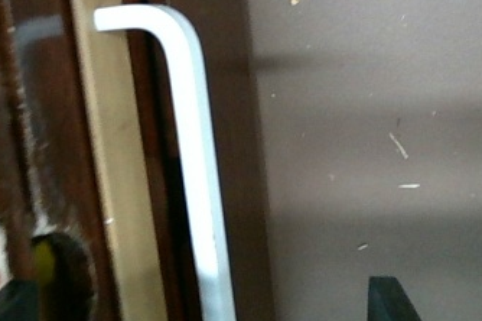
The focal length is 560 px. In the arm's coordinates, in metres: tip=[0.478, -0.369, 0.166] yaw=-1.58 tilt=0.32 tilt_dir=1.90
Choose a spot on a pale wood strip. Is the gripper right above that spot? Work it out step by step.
Pale wood strip: at (113, 203)
Where the gripper would land: (221, 264)
Error right in the picture ≈ -0.034 m
Error up in the picture ≈ 0.021 m
Picture right, in the arm's axes = (cos(yaw), sin(yaw)) = (cos(-1.58), sin(-1.58)) = (-0.009, -1.000)
Picture up, in the arm's axes = (-sin(yaw), cos(yaw)) = (1.000, -0.009)
Move = error right · picture right + error up · picture up = -0.034 · (-0.009, -1.000) + 0.021 · (1.000, -0.009) = (0.021, 0.034) m
Goal = tip + move = (0.478, -0.369) + (0.021, 0.034) = (0.499, -0.335) m
Length of the move = √(0.021² + 0.034²) = 0.040 m
Lined up (within 0.02 m)? 0.040 ≥ 0.02, so no
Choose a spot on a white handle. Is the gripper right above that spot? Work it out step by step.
White handle: at (207, 230)
Where the gripper would land: (221, 264)
Error right in the picture ≈ -0.005 m
Error up in the picture ≈ 0.011 m
Picture right, in the arm's axes = (cos(yaw), sin(yaw)) = (cos(-1.58), sin(-1.58)) = (-0.009, -1.000)
Picture up, in the arm's axes = (-sin(yaw), cos(yaw)) = (1.000, -0.009)
Move = error right · picture right + error up · picture up = -0.005 · (-0.009, -1.000) + 0.011 · (1.000, -0.009) = (0.011, 0.005) m
Goal = tip + move = (0.478, -0.369) + (0.011, 0.005) = (0.489, -0.364) m
Length of the move = √(0.011² + 0.005²) = 0.012 m
Lined up (within 0.02 m)? 0.012 < 0.02, so yes
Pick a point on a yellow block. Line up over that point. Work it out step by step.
Yellow block: at (42, 265)
Where the gripper would land: (221, 264)
Error right in the picture ≈ -0.039 m
Error up in the picture ≈ 0.015 m
Picture right, in the arm's axes = (cos(yaw), sin(yaw)) = (cos(-1.58), sin(-1.58)) = (-0.009, -1.000)
Picture up, in the arm's axes = (-sin(yaw), cos(yaw)) = (1.000, -0.009)
Move = error right · picture right + error up · picture up = -0.039 · (-0.009, -1.000) + 0.015 · (1.000, -0.009) = (0.015, 0.039) m
Goal = tip + move = (0.478, -0.369) + (0.015, 0.039) = (0.493, -0.330) m
Length of the move = √(0.015² + 0.039²) = 0.042 m
Lined up before the move (within 0.02 m)? 0.042 ≥ 0.02, so no
